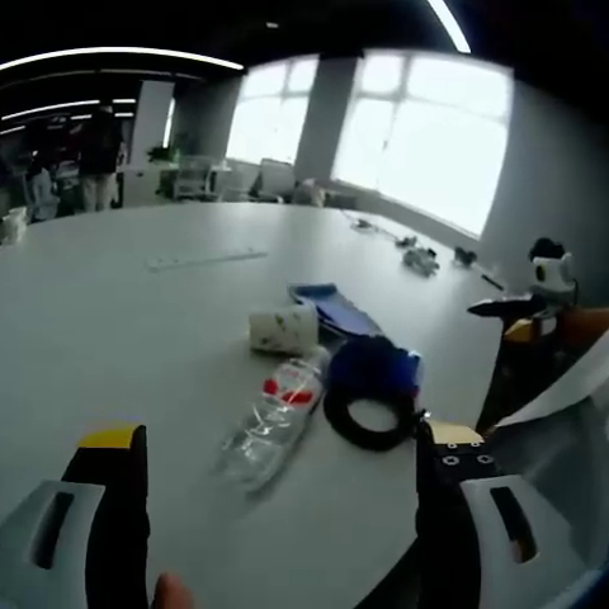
From the image, the width of the paper cup @ column 288, row 329 is estimated at 5.7 cm.
Measured along its longest side, the paper cup @ column 288, row 329 is about 8.2 cm.
Along the camera's viewing axis, the paper cup @ column 288, row 329 is 32.2 cm out.
